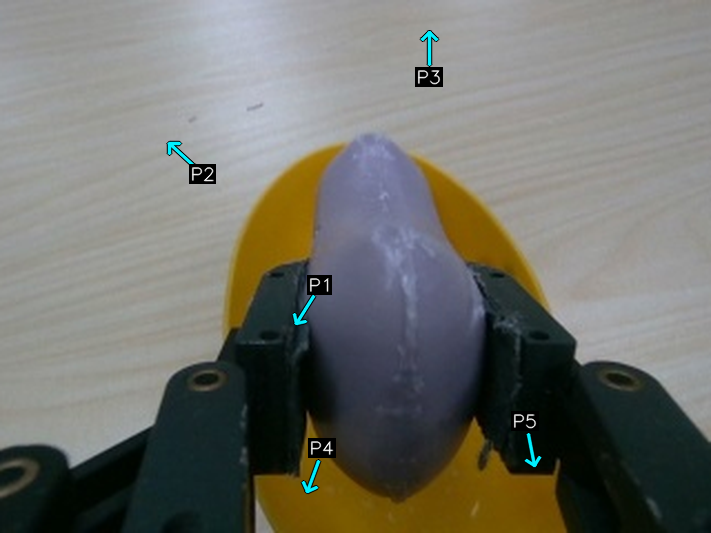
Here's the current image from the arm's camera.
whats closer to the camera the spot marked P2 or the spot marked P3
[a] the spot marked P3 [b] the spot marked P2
b

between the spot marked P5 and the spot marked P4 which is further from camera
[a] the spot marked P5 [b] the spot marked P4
b

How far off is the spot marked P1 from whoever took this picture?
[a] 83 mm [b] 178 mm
a

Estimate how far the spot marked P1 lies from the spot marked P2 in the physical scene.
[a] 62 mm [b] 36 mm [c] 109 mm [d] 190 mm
d

